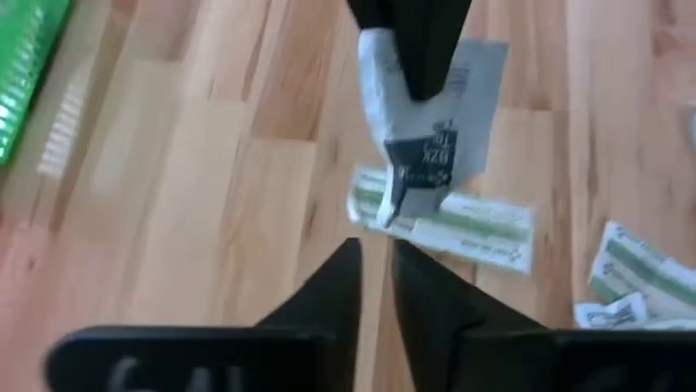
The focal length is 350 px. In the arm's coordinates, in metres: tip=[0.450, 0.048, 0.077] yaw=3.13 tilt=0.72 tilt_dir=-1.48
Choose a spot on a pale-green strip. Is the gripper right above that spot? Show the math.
Pale-green strip: at (457, 222)
Spot straight below the gripper: (384, 286)
Gap right in the picture ≈ 0.037 m
Gap up in the picture ≈ 0.029 m
Picture right, in the arm's axes = (cos(yaw), sin(yaw)) = (cos(3.13), sin(3.13)) = (-1.000, 0.012)
Picture up, in the arm's axes = (-sin(yaw), cos(yaw)) = (-0.012, -1.000)
Move = gap right × picture right + gap up × picture up = 0.037 × (-1.000, 0.012) + 0.029 × (-0.012, -1.000) = (-0.037, -0.029) m
New position = tip + move = (0.450, 0.048) + (-0.037, -0.029) = (0.413, 0.019) m
Length of the move = √((-0.037)² + (-0.029)²) = 0.047 m
Lined up (within 0.02 m)? 0.047 ≥ 0.02, so no
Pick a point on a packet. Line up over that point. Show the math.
Packet: at (419, 173)
Spot straight below the gripper: (384, 286)
Gap right in the picture ≈ 0.012 m
Gap up in the picture ≈ 0.021 m
Picture right, in the arm's axes = (cos(yaw), sin(yaw)) = (cos(3.13), sin(3.13)) = (-1.000, 0.012)
Picture up, in the arm's axes = (-sin(yaw), cos(yaw)) = (-0.012, -1.000)
Move = gap right × picture right + gap up × picture up = 0.012 × (-1.000, 0.012) + 0.021 × (-0.012, -1.000) = (-0.012, -0.021) m
New position = tip + move = (0.450, 0.048) + (-0.012, -0.021) = (0.438, 0.027) m
Length of the move = √((-0.012)² + (-0.021)²) = 0.024 m
Lined up before the move (within 0.02 m)? 0.024 ≥ 0.02, so no
